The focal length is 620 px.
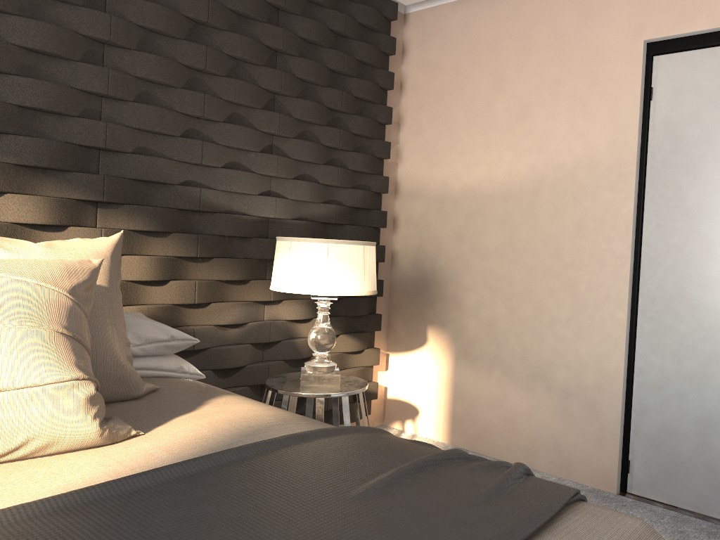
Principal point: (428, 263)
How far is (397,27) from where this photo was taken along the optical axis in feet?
12.1

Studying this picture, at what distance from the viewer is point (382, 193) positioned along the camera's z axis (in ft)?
11.8

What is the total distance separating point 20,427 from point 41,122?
140 cm

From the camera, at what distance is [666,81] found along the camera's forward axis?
281 cm

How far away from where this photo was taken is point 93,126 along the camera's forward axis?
2279 millimetres

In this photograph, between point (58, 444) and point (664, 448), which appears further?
point (664, 448)

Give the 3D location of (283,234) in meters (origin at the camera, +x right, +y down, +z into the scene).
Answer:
(-0.71, -0.14, 3.03)

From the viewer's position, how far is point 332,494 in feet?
3.63

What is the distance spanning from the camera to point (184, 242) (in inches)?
102

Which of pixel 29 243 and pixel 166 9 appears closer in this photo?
pixel 29 243

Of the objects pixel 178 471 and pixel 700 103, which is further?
pixel 700 103

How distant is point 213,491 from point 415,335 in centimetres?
258

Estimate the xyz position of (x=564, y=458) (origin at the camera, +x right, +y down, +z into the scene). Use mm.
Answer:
(668, 957, 3036)

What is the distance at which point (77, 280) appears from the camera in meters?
1.48

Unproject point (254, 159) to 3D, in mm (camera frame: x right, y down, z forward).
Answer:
(-802, -482, 2867)

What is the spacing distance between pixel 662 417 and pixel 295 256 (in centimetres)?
178

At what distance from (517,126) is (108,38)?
1.90 m

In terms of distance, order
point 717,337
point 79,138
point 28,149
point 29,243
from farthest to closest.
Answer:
1. point 717,337
2. point 79,138
3. point 28,149
4. point 29,243

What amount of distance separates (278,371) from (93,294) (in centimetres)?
155

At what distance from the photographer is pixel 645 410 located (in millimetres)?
2845

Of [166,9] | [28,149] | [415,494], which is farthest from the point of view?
[166,9]

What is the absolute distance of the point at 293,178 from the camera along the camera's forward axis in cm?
305

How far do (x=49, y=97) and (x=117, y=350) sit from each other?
1.05 meters
